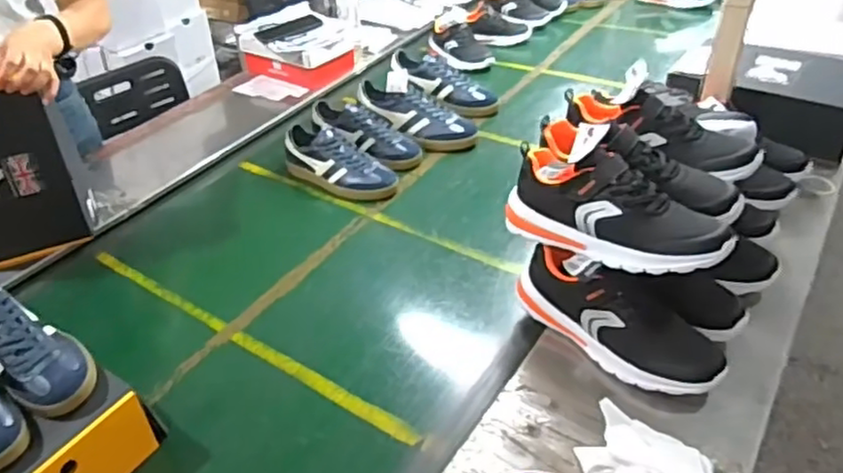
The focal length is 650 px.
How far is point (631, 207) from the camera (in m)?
0.763
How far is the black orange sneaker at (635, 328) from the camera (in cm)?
82.2
